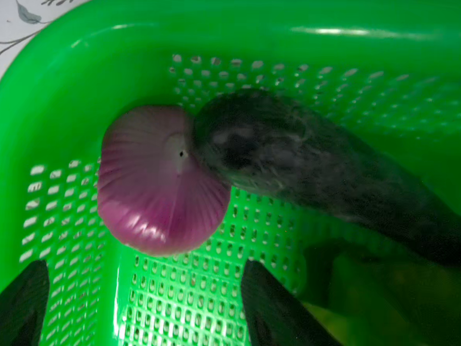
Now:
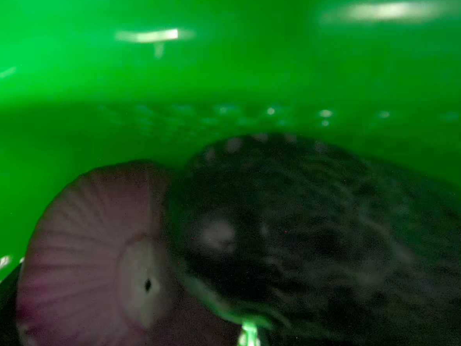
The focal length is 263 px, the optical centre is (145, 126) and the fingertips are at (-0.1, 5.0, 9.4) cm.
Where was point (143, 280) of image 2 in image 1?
[178, 151]
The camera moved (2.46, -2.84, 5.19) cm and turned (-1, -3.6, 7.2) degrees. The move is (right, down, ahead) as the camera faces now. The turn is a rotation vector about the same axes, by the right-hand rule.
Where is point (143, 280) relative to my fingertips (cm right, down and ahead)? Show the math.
Match in image 1: (178, 151)
Lens distortion: small
Corrected for the turn = (178, 151) rotated by (1, 3.6, -7.2) degrees = (197, 141)
Disparity in y = 141 − 280 = -139 px
Pixels from centre = 141 − 126 = 15 px
Depth = (focal length × move down − pixels from centre × move ahead) ÷ disparity = (263 × (-2.84) − 15 × 5.19) ÷ (-139) = (-746.92 − 77.85) ÷ (-139) = -824.77 ÷ (-139) = 5.9 cm
Right of the camera ≈ -0.1 cm
Down from the camera ≈ 3.3 cm
Offset = (right, down, depth) − fingertips = (-0.1, 3.3, 5.9) − (-0.1, 5.0, 9.4) = (0.0, -1.7, -3.5) cm
Is that point where the fingertips would close? no
